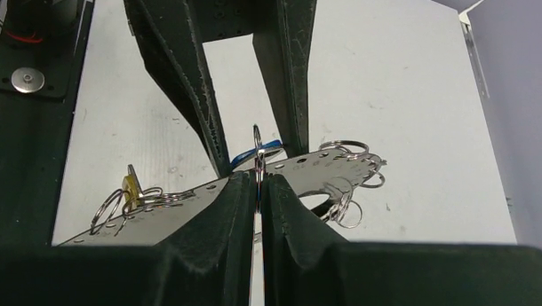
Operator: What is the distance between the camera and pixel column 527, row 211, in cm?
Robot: Roughly 70 centimeters from the viewpoint.
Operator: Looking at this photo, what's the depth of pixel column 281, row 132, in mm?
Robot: It's about 169 millimeters away.
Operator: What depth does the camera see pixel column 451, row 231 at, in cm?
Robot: Estimated at 60 centimeters.
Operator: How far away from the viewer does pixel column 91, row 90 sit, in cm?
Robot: Pixel column 91, row 90 sits about 42 centimeters away.
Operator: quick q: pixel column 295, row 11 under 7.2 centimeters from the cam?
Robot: no
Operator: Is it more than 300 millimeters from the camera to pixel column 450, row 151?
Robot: yes
